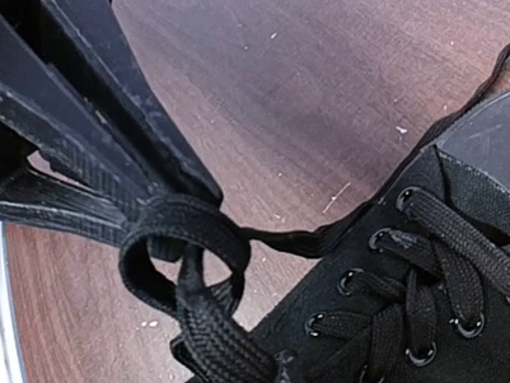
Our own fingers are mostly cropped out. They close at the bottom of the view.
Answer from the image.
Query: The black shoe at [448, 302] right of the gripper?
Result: yes
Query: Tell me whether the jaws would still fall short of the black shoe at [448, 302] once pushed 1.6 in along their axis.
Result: no
